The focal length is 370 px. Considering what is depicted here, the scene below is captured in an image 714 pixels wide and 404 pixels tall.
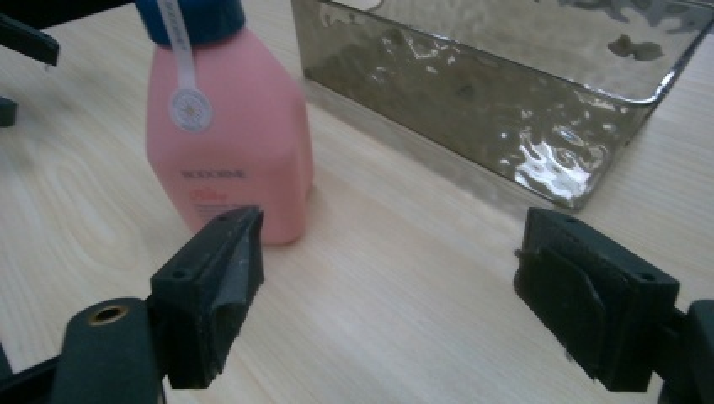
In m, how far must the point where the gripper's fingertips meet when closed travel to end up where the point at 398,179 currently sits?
0.137

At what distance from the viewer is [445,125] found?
249 millimetres

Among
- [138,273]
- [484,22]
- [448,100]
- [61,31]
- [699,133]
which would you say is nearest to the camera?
[138,273]

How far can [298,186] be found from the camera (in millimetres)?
187

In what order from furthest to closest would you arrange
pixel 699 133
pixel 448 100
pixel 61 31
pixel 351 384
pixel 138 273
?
pixel 61 31 > pixel 699 133 > pixel 448 100 > pixel 138 273 > pixel 351 384

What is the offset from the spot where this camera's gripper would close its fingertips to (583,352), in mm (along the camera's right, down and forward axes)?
(38, 25, -37)

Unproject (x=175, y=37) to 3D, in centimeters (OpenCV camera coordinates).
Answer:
(-6.6, -6.0, 13.3)

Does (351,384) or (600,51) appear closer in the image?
(351,384)

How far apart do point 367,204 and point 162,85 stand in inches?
5.12

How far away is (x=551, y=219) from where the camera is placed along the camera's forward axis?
88 mm

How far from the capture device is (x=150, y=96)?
0.150 meters

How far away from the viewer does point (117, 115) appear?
0.310 meters

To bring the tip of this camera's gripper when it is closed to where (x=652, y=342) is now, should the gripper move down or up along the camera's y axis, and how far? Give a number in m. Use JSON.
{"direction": "down", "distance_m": 0.019}

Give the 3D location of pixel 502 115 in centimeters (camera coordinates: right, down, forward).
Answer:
(8.5, -5.0, 21.3)

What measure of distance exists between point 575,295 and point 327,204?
0.169 meters

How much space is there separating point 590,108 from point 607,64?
0.162 metres

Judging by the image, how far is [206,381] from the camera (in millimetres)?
68

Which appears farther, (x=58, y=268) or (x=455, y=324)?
(x=58, y=268)

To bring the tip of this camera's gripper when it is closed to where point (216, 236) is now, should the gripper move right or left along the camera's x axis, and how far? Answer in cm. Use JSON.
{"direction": "left", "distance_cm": 4.0}

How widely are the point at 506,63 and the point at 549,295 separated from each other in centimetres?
14.5

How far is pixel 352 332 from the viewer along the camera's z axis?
176 millimetres

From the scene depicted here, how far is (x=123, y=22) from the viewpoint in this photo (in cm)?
44.5

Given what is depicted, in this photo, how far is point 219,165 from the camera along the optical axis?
0.160m

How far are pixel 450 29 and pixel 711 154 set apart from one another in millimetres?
238

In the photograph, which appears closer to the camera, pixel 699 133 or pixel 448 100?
pixel 448 100

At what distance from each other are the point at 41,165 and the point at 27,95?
121 millimetres

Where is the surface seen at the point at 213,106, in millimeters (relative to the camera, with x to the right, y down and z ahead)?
(-57, -38, 146)
